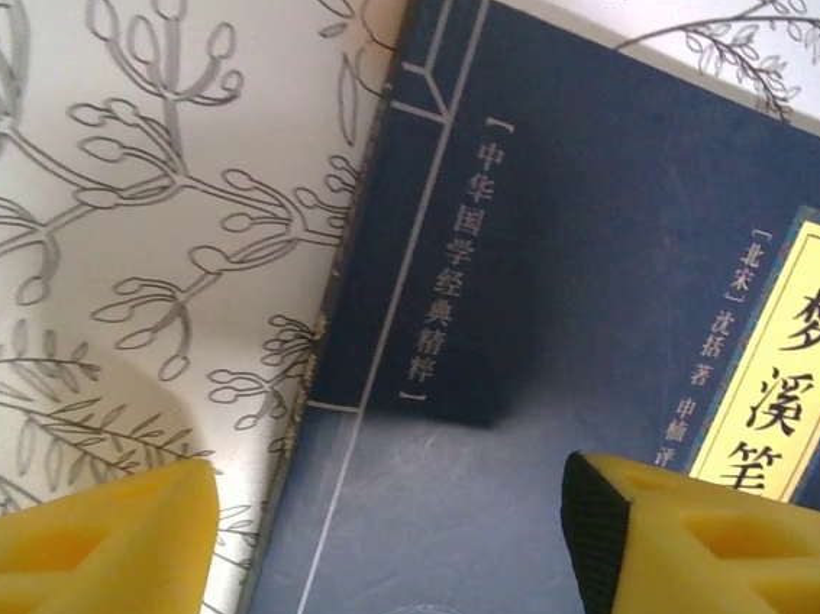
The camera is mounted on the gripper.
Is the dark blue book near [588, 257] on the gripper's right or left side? Right
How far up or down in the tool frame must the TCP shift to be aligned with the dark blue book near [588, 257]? 3.1 centimeters up
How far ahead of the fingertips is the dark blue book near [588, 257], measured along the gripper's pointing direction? 2.2 centimeters
